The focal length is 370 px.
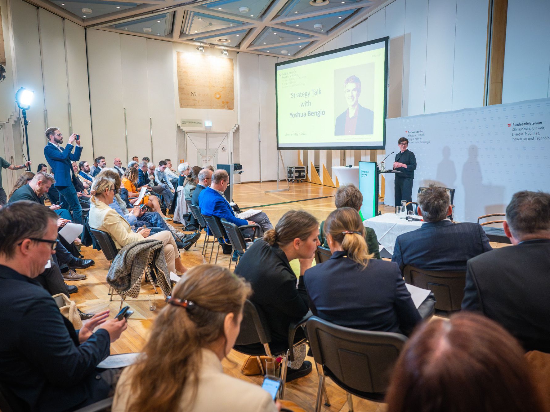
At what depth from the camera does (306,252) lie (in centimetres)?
215

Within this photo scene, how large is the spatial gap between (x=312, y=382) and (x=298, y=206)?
678cm

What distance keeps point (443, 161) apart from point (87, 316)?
642cm

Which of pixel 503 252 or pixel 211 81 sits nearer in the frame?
pixel 503 252

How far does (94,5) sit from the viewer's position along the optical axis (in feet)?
31.1

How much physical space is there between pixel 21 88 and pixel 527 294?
8.93 metres

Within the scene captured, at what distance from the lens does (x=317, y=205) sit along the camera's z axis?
30.4 ft

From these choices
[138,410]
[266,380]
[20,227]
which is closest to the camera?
[138,410]

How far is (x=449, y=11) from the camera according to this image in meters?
7.15

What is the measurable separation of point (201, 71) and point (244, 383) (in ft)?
46.1

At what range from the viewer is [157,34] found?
12.2m

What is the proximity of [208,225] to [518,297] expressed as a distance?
12.4 ft

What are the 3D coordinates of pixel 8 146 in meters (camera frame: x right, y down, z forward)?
(-6.24, -1.39, 8.65)

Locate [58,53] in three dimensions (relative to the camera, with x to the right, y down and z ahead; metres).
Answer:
(-5.88, -4.15, 10.02)

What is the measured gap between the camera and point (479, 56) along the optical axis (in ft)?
21.6

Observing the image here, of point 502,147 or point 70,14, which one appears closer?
point 502,147

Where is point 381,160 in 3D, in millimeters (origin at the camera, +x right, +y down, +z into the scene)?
(2776, -1179, 9771)

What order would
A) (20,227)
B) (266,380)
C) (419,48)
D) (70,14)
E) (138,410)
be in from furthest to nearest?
(70,14) > (419,48) > (20,227) > (266,380) > (138,410)

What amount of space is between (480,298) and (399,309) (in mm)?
338

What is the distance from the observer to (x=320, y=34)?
12133 millimetres

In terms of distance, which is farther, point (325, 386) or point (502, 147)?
point (502, 147)

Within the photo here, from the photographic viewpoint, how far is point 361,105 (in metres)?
8.49

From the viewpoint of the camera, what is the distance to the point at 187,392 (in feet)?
2.81
